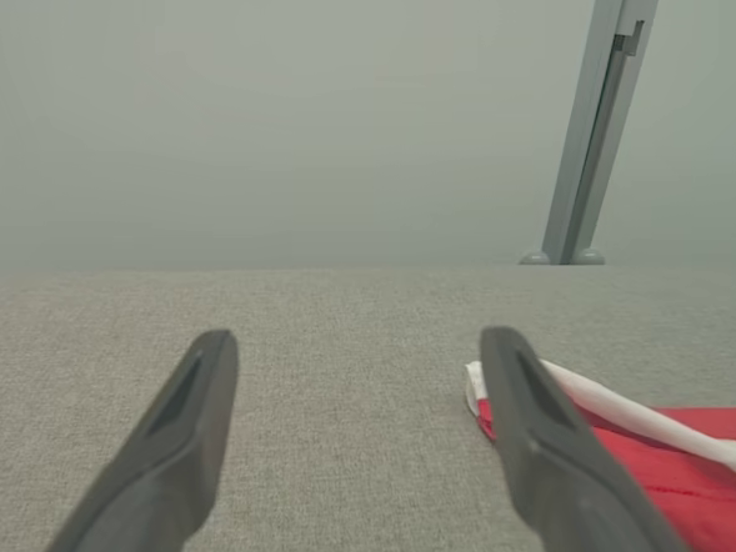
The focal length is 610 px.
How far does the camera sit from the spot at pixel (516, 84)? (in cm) 64.7 centimetres
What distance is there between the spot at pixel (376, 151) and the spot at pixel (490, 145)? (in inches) 4.9 inches
